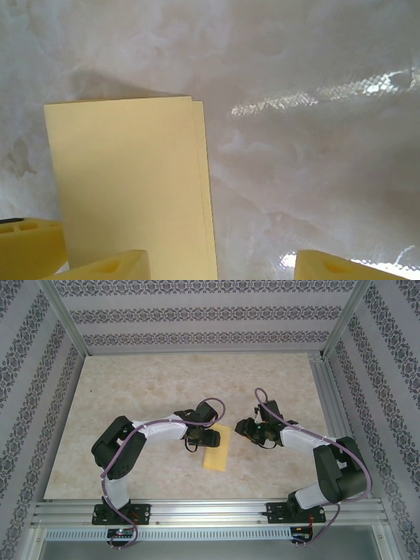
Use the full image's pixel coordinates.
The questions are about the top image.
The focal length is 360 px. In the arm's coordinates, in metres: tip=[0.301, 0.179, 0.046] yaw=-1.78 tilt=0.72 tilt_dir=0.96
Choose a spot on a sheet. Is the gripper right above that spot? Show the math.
Sheet: at (129, 173)
Where the gripper would land: (294, 216)
Error right in the image ~ -0.071 m
Error up in the image ~ 0.005 m
Image right, in the arm's axes = (cos(yaw), sin(yaw)) = (cos(-1.78), sin(-1.78)) = (-0.208, -0.978)
Image up, in the arm's axes = (-sin(yaw), cos(yaw)) = (0.978, -0.208)
Move = error right * image right + error up * image up = -0.071 * (-0.208, -0.978) + 0.005 * (0.978, -0.208) = (0.020, 0.068) m
Target = tip + move = (0.301, 0.179) + (0.020, 0.068) = (0.321, 0.247) m
Distance to move = sqrt(0.020**2 + 0.068**2) = 0.071 m
Lined up (within 0.02 m)? 0.071 >= 0.02, so no
